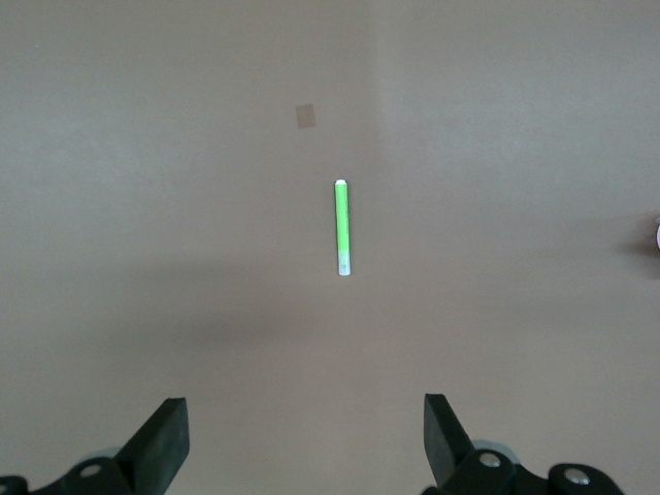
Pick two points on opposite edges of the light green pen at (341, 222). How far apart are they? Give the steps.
Real size ≈ 13.3 cm
Edge pixels: (340, 179), (344, 274)
Size in pixels = √((344 - 340)² + (274 - 179)²) = 95 px
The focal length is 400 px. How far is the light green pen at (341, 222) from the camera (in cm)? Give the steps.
Distance = focal length × real size / size in pixels = 400 × 13.3 / 95 = 56.0 cm
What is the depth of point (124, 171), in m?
0.557
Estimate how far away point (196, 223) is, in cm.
56.6
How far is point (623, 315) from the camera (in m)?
0.569
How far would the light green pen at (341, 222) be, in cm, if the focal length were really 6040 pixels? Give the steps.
Distance = focal length × real size / size in pixels = 6040 × 13.3 / 95 = 845.6 cm
